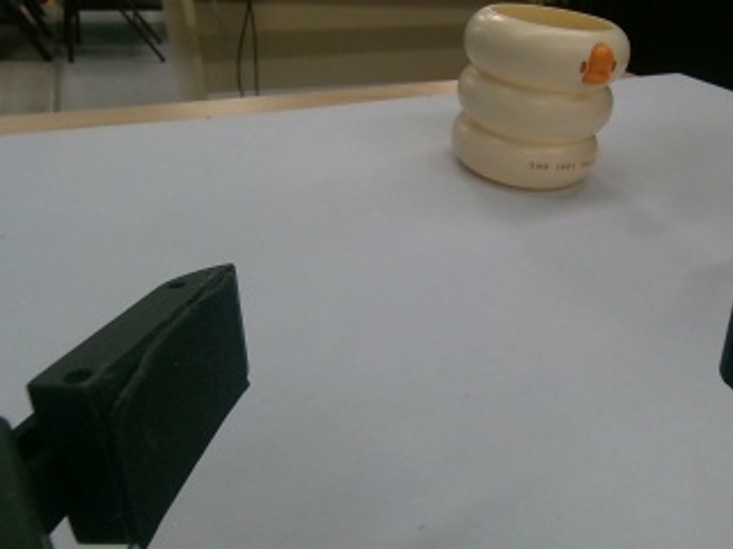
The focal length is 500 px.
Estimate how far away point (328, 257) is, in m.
0.253
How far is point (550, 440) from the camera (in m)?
0.178
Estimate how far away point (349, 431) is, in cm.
17.3
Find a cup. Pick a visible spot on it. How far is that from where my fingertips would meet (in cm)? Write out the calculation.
Where the fingertips would meet: pixel (475, 283), depth ≈ 11.2 cm
Cup: pixel (546, 51), depth ≈ 27.9 cm
Forward = object depth - fingertip depth = 27.9 - 11.2 = 16.7 cm
Right of the fingertips ≈ 5.5 cm
Down from the fingertips ≈ -12.8 cm
Total distance = sqrt(forward^2 + right^2 + down^2) = sqrt(16.7^2 + 5.5^2 + (-12.8)^2) = 21.7 cm
